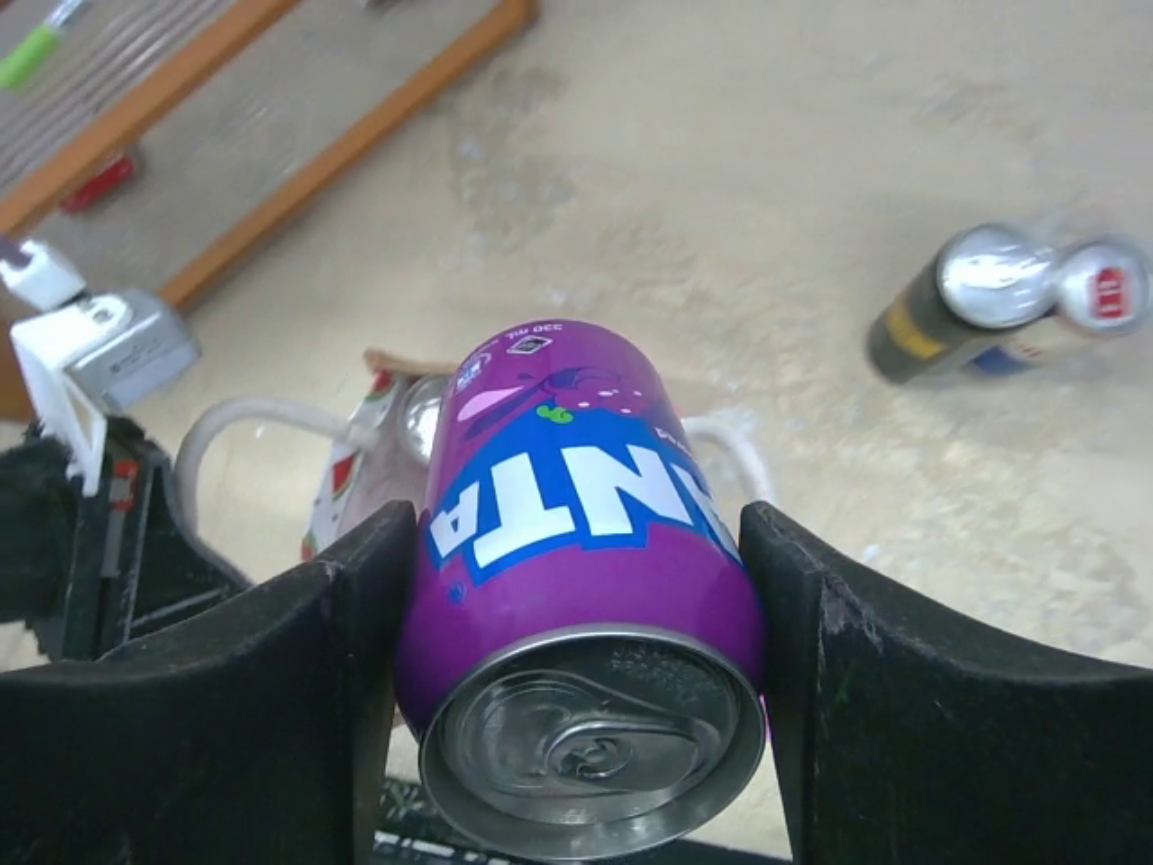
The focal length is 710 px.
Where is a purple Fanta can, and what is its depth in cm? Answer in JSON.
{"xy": [582, 649], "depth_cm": 10.0}
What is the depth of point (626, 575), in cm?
10.5
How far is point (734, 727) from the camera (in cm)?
11.0
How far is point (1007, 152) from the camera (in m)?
0.486
